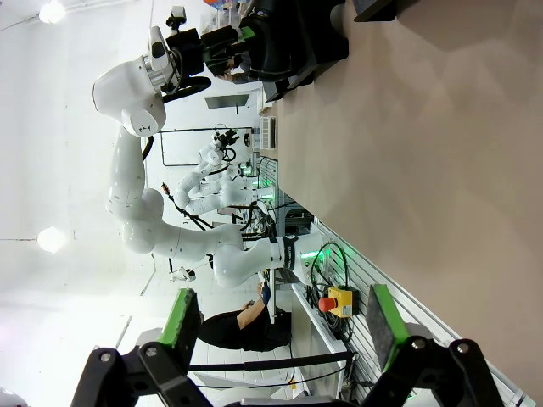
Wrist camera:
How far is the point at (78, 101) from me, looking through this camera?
Approximately 441.3 centimeters.
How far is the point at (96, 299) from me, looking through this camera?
Approximately 397.8 centimeters.
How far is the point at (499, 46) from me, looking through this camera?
Approximately 17.7 centimeters.
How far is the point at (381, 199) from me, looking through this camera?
Approximately 41.6 centimeters.
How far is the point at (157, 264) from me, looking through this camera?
Approximately 535.4 centimeters.
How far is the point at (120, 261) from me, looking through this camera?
Approximately 502.1 centimeters.
